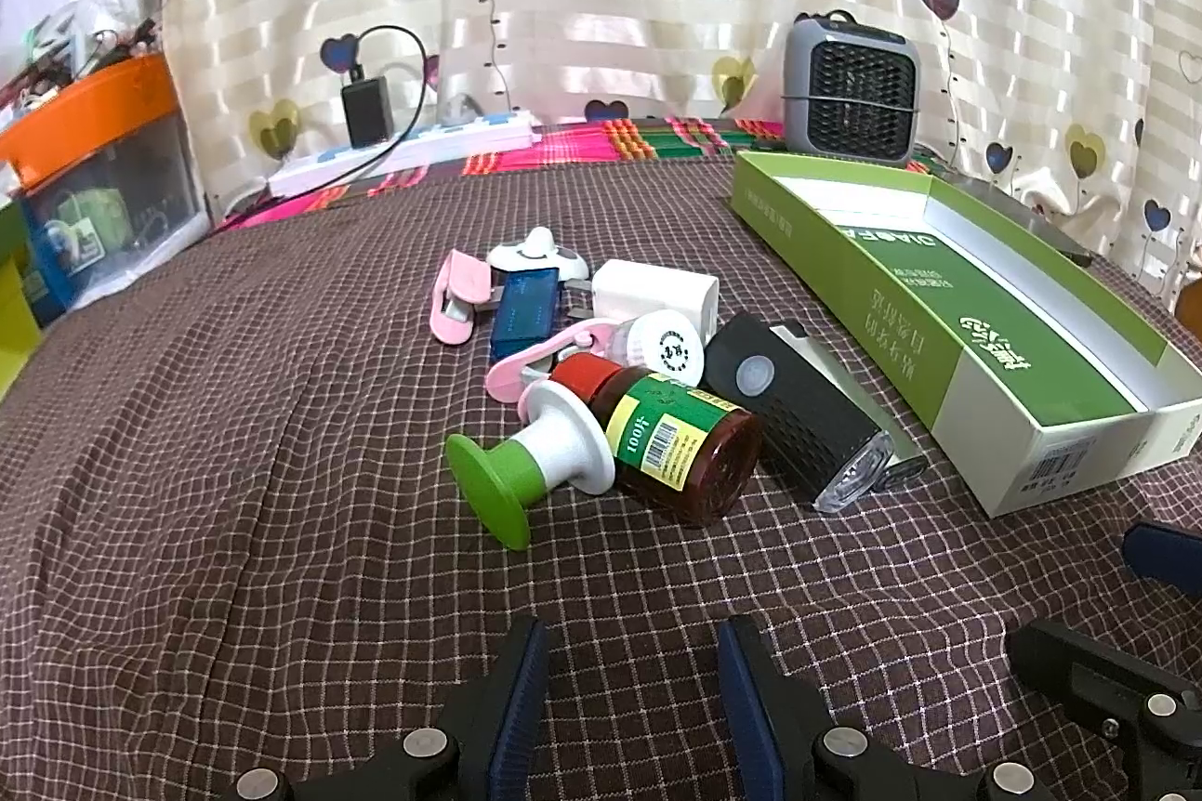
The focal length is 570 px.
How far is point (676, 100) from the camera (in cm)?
50.2
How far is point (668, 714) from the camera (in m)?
0.111
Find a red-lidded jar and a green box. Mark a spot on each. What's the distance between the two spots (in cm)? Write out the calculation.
Red-lidded jar: at (684, 448), depth ≈ 13.0 cm
Green box: at (1036, 376), depth ≈ 19.1 cm
Offset in the image plane ≈ 16.1 cm
Depth offset = 19.1 − 13.0 = 6.1 cm
Straight-line distance = √(offset in the image plane² + depth offset²) = √(16.1² + 6.1²) = 17.2 cm
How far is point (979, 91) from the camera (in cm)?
45.9
